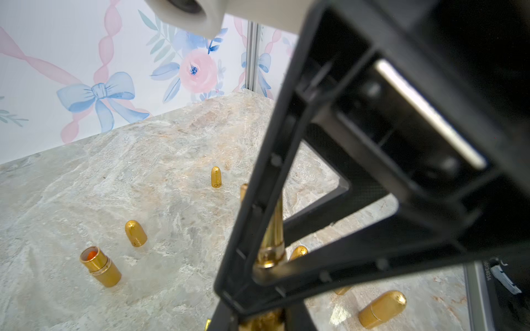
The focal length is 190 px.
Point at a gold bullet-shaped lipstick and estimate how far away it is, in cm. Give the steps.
Location: (216, 171)
Opposite edges: (216, 166), (216, 187)
Apparent size = 187 - 166 = 21 px
Actual size ~ 4.0 cm
Distance from the camera = focal length * actual size / apparent size = 190 * 4.0 / 21 = 36.2 cm
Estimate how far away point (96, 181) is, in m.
0.334
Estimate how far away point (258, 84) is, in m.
0.776
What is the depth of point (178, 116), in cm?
53.2
